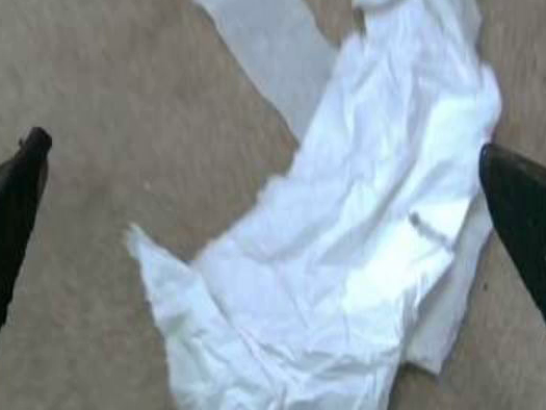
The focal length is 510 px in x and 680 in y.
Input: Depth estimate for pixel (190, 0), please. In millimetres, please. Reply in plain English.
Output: Depth: 234 millimetres.
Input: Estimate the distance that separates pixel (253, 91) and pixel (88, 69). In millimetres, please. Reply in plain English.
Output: I'd say 79 millimetres.
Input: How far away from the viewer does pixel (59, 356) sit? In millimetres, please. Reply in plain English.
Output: Depth: 217 millimetres.
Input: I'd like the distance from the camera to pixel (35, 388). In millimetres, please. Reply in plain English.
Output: Its depth is about 215 millimetres.
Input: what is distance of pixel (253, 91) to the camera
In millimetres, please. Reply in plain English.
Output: Looks like 229 millimetres.
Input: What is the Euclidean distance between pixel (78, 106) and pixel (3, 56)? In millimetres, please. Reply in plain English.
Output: Best guess: 45 millimetres.
